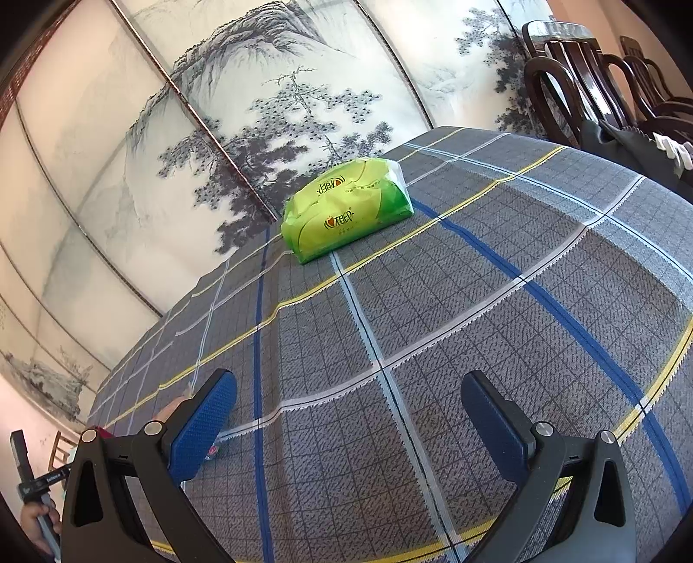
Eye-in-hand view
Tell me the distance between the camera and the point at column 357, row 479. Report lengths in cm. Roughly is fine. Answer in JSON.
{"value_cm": 11}

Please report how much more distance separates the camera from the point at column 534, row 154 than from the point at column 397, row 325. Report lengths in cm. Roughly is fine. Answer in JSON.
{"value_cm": 5}

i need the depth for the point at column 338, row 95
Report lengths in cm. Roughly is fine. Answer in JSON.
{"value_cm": 51}

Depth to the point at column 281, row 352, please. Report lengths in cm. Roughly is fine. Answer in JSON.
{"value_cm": 20}

